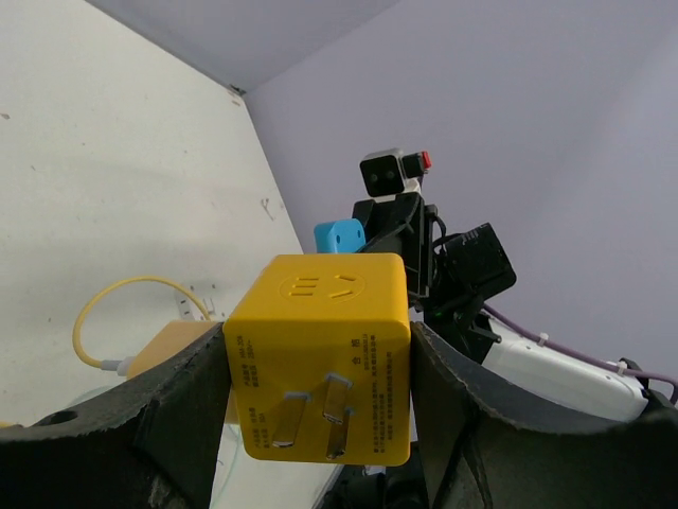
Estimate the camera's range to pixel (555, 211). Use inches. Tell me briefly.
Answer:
Pixel (555, 211) sits about 30.4 in away.
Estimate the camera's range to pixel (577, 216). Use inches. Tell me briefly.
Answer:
Pixel (577, 216) sits about 30.0 in away.
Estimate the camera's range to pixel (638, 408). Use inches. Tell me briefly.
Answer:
Pixel (638, 408) sits about 17.3 in away.
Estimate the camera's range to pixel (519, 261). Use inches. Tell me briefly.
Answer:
Pixel (519, 261) sits about 31.0 in away.
